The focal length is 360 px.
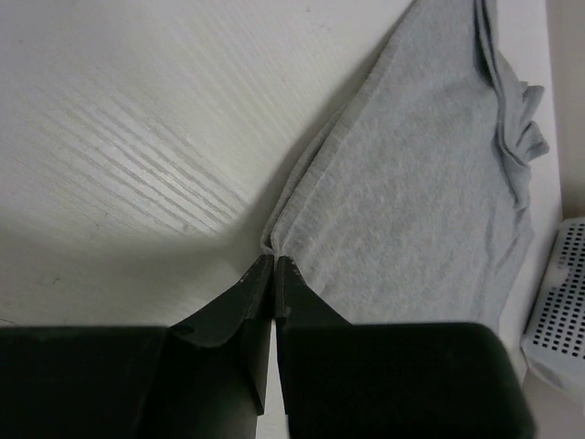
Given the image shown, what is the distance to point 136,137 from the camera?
12.2 cm

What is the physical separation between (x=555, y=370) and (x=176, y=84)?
28.38 inches

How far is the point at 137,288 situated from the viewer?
0.431 ft

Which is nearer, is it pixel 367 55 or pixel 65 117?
pixel 65 117

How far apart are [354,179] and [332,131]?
1.28 inches

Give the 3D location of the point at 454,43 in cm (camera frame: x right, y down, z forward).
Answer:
(12.2, -13.1, 25.6)

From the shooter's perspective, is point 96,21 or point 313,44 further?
point 313,44

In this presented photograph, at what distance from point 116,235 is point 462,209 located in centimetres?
28.9

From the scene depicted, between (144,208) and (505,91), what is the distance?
0.330m

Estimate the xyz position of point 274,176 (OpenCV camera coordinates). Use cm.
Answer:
(-0.5, -2.3, 16.7)

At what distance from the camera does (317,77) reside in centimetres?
17.5

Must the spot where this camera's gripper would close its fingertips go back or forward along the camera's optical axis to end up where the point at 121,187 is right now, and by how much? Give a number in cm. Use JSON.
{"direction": "back", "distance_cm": 2.8}

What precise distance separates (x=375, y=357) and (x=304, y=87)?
15.9 cm

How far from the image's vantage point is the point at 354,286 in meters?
0.220

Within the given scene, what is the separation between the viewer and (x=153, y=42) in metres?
0.120

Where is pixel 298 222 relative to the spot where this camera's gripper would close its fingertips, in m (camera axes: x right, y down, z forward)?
(0.011, -0.018, 0.026)

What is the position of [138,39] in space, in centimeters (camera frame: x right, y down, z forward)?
(-4.9, -6.1, 11.7)

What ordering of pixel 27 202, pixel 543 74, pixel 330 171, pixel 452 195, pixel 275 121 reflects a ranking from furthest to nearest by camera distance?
pixel 543 74
pixel 452 195
pixel 330 171
pixel 275 121
pixel 27 202

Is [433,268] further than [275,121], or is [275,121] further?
[433,268]

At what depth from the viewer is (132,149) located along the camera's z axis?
0.122 metres

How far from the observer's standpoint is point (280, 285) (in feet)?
0.354

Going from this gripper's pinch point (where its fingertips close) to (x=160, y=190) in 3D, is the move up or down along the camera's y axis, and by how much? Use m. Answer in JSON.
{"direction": "up", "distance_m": 0.029}

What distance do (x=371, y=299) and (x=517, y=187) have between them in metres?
0.270

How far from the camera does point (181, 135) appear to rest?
13.3 cm

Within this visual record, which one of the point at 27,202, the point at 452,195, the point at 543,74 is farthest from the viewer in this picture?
the point at 543,74

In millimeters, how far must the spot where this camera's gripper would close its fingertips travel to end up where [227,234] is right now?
25

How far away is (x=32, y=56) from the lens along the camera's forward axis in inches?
3.89
